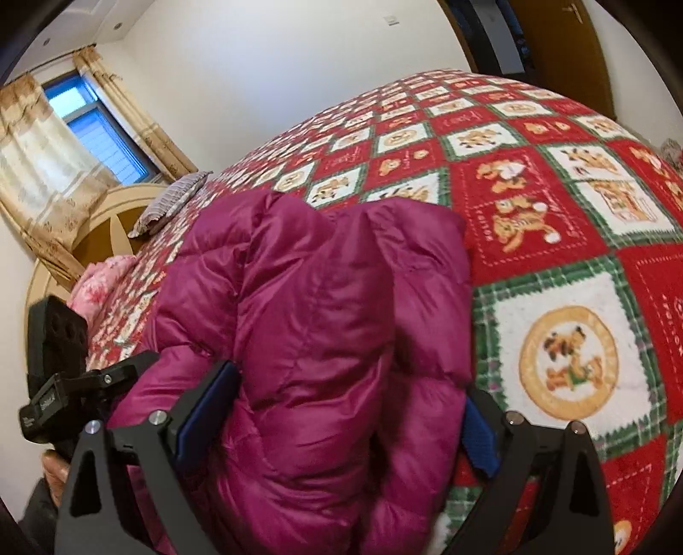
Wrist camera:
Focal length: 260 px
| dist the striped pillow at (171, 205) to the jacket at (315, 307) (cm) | 151.0 |
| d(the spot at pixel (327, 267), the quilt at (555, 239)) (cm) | 12.9 |
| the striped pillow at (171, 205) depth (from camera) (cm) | 120.0 |
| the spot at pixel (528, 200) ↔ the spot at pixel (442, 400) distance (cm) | 14.1 |
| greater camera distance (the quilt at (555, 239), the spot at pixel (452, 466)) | quilt at (555, 239) |
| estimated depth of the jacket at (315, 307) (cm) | 7.5 |
